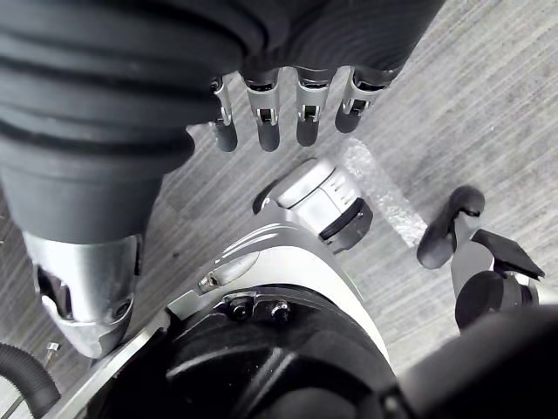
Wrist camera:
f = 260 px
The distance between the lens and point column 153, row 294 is 78.4 cm.
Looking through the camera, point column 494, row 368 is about 7.0 cm away.
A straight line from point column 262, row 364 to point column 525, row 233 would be 71.0 cm long.
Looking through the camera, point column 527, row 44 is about 46.1 cm away.
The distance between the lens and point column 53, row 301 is 6.3 cm.
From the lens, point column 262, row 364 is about 7.8 cm away.
